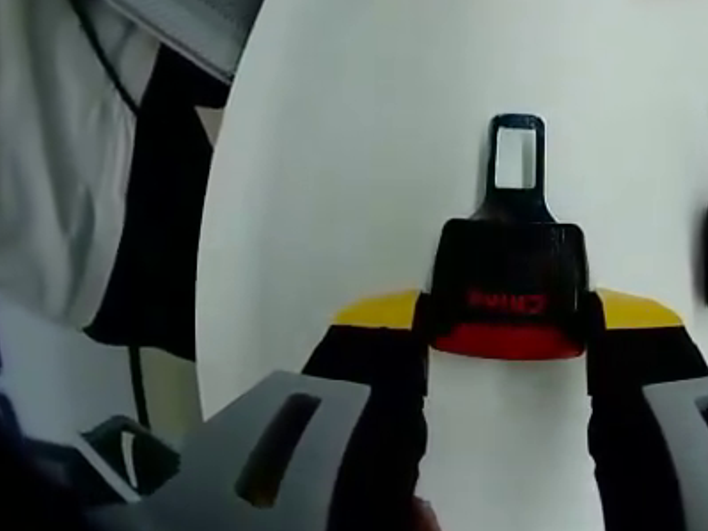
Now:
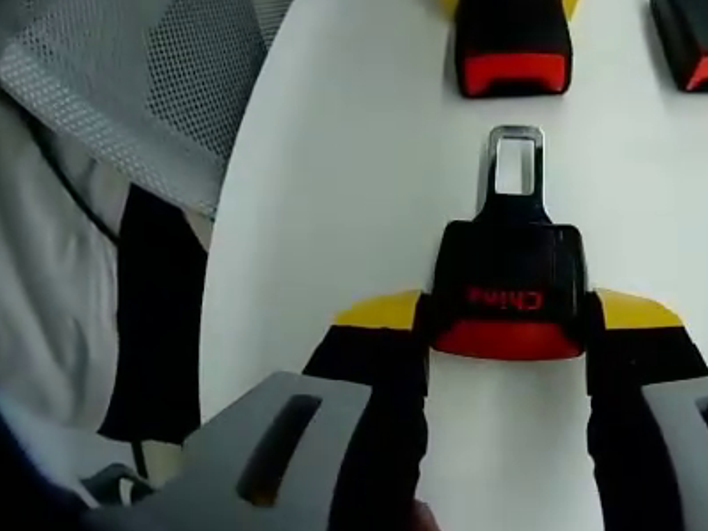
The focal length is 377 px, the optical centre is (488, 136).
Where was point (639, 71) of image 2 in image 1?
out of view
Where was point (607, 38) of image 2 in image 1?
out of view
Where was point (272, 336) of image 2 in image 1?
[277, 151]
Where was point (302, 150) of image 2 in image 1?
[317, 7]
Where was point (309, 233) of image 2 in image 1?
[320, 63]
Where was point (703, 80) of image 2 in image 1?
out of view
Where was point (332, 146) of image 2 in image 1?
[343, 1]
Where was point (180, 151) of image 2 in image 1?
[208, 18]
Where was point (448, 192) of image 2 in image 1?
[439, 23]
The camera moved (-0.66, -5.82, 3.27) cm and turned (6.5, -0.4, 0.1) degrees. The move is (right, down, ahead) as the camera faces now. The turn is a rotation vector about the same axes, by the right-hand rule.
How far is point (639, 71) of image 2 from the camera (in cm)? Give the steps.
In image 1: out of view, so can't triangulate
Estimated depth ~ 18.1 cm
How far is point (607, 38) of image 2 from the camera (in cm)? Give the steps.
In image 1: out of view, so can't triangulate
Estimated depth ~ 19.4 cm
